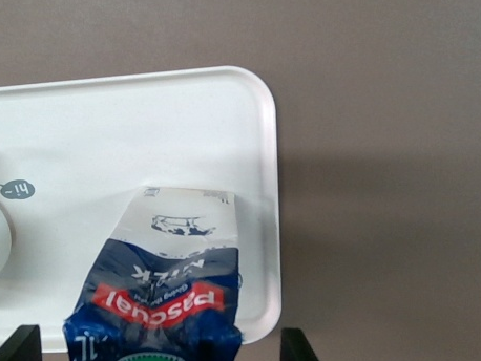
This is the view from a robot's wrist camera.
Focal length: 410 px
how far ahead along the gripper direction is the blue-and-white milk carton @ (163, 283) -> About 1.5 cm, forward only.
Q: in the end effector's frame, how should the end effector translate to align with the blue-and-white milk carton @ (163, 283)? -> Go 0.1 cm to the left and 1.7 cm up.
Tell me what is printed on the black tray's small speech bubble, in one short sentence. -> The tray is white, not black, and its grey bubble appears to say "hi" upside down.
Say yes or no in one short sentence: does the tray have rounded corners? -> Yes, the tray's visible corners are rounded.
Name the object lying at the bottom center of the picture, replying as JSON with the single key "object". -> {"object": "milk carton"}
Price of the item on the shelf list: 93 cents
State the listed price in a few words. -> 93 cents
